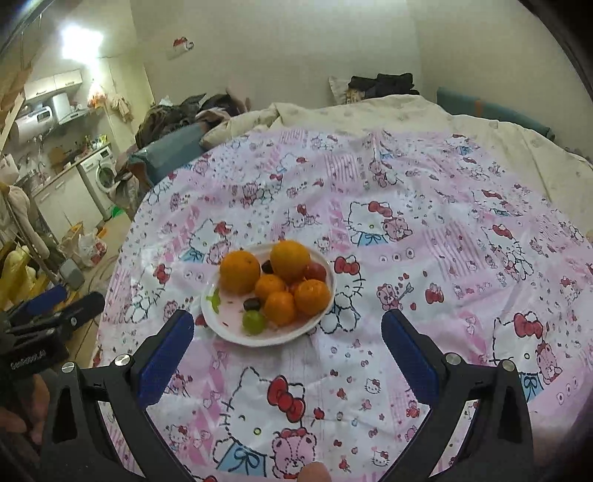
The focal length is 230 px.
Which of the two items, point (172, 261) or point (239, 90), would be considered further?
point (239, 90)

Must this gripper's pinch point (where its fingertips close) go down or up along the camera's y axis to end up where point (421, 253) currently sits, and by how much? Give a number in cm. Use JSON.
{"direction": "up", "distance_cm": 2.7}

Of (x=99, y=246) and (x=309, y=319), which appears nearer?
(x=309, y=319)

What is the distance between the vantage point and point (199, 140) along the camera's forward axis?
0.806 m

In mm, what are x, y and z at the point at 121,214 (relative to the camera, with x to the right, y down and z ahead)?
(-1899, -369, 2104)

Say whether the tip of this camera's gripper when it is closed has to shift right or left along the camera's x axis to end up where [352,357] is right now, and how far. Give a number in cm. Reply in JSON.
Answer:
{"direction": "right", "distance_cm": 7.4}

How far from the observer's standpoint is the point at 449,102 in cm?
90.7

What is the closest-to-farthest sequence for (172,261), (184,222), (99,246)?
(172,261)
(184,222)
(99,246)

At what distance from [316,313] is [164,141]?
0.662 meters

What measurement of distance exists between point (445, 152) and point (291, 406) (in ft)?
2.503

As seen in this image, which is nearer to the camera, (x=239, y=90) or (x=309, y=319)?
(x=309, y=319)

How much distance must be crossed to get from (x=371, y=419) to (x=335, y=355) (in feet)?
0.290

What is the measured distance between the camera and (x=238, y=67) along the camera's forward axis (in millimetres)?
1195

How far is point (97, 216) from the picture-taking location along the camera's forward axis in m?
1.934

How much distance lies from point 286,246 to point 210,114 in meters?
0.860

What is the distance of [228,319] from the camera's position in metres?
0.305

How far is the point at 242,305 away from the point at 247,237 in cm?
14.7

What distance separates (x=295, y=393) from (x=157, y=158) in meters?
0.635

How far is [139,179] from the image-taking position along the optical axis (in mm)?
516

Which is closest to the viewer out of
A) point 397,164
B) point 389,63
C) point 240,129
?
point 397,164

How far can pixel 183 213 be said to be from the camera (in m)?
0.503

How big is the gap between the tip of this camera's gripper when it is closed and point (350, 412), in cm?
15.7

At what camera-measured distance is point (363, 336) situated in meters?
0.252

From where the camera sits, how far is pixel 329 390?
21.0cm

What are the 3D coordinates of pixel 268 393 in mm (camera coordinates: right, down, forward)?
(-22, 168, 223)

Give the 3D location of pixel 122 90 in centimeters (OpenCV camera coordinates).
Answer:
(-221.2, -209.3, 189.5)

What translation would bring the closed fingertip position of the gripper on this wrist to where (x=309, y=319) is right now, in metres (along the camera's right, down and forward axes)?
(0.026, 0.054, 0.143)
